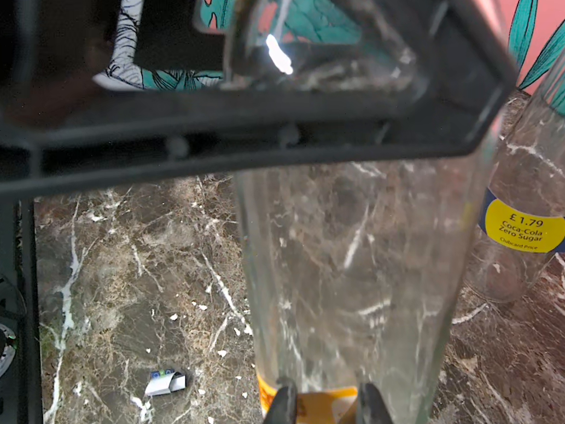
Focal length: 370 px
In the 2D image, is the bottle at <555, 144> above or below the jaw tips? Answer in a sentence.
The bottle at <555, 144> appears above the jaw tips in the 2D image.
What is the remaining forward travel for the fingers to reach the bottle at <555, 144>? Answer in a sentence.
That'd be 16.9 centimetres.
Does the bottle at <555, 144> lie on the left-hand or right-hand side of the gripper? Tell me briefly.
My answer: right.
